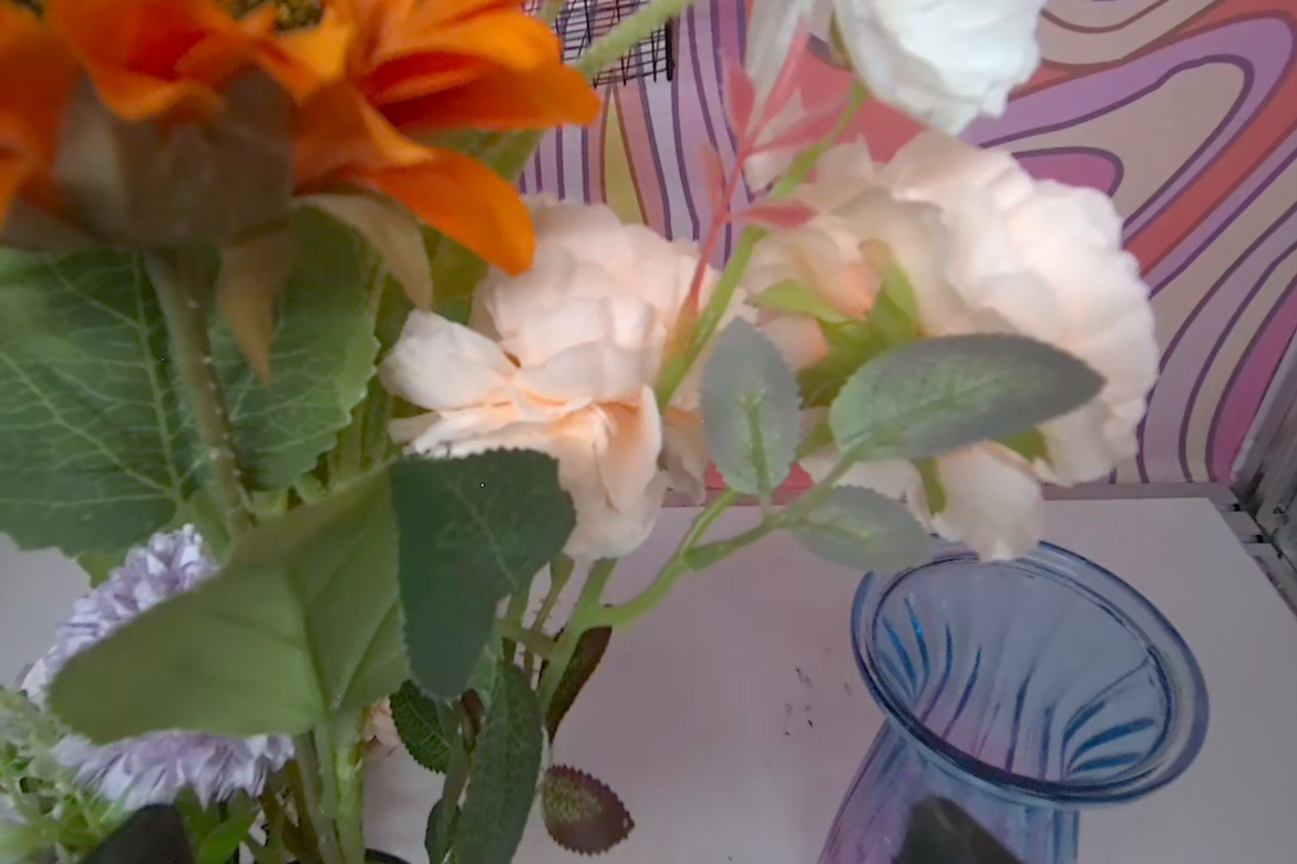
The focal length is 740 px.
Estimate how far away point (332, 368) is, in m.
0.122
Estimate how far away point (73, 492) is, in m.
0.119
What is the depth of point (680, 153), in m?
0.517
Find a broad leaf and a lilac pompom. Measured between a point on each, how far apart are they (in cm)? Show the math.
Broad leaf: pixel (951, 393), depth ≈ 12.3 cm
Lilac pompom: pixel (146, 767), depth ≈ 14.9 cm
Gap across the image ≈ 16.2 cm
Depth gap = 14.9 − 12.3 = 2.6 cm
Distance = √(gap across the image² + depth gap²) = √(16.2² + 2.6²) = 16.4 cm
